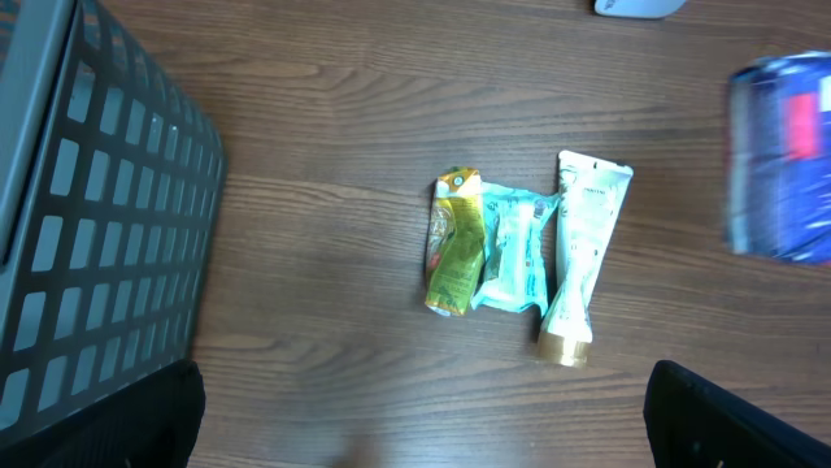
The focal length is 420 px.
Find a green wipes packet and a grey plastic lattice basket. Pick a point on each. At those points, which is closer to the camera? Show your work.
Green wipes packet: at (517, 208), depth ≈ 40.2 cm
Grey plastic lattice basket: at (113, 167), depth ≈ 23.0 cm
Comparison: 23.0 < 40.2
Answer: grey plastic lattice basket
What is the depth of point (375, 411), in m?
0.427
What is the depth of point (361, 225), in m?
0.435
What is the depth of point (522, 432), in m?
0.430
